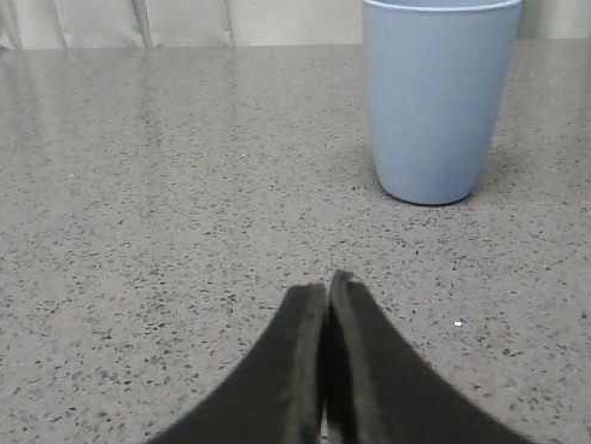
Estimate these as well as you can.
Identify the one closer to the camera: pixel 259,191 or pixel 138,412. Answer: Pixel 138,412.
Quick one: depth of pixel 455,292? (Unit: centimetres) Answer: 24.7 cm.
Could you estimate how far pixel 229,352 is from the camera? (Unit: centimetres) Answer: 22.2 cm.
does pixel 338,415 sit further than 5 cm away from the lens
Write 1 for yes and 0 for no. Answer: 1
How far is pixel 169,52 from me, looking through this camera? (Unit: centimetres) Answer: 62.5 cm.
How far does the camera sit from pixel 154,284? (Unit: centimetres) Answer: 26.2 cm.
Roughly how far is pixel 338,415 from pixel 455,292 in the actual scene? (Unit: centimetres) Answer: 16.1 cm.
If you stretched a string from pixel 229,352 straight to pixel 259,191, how long would it be? (Unit: centimetres) Answer: 13.2 cm.
